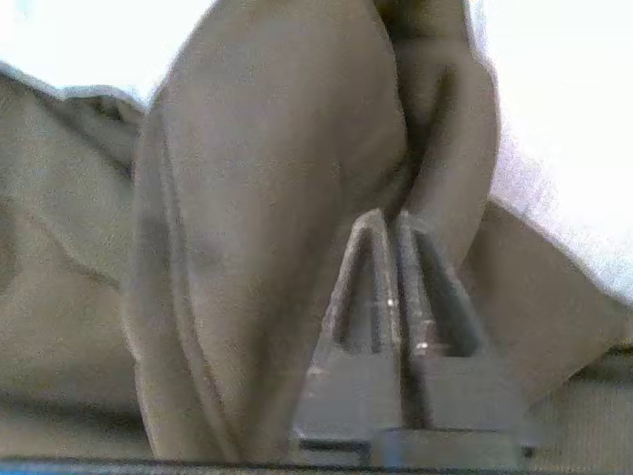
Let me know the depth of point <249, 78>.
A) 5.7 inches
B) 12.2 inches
A
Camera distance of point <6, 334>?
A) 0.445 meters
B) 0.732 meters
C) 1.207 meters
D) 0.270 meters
D
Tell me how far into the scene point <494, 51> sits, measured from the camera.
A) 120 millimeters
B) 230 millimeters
B
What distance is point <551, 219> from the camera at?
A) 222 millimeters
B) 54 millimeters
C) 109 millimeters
A
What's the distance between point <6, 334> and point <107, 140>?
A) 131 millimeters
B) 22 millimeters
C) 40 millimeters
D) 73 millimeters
A
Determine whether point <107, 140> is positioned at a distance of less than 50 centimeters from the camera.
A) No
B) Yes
B
